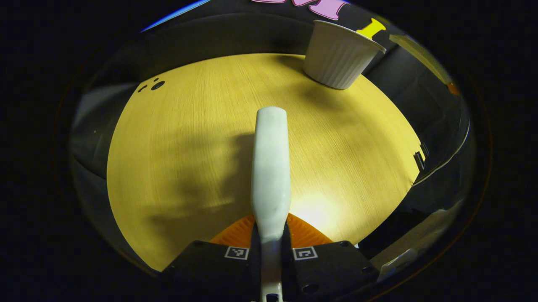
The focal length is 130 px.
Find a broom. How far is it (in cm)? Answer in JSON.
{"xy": [271, 167], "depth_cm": 11.7}
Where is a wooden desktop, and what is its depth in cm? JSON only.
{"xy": [176, 159], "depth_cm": 18.2}
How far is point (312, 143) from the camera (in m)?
0.231
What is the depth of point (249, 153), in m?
0.208
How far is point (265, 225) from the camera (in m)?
0.098
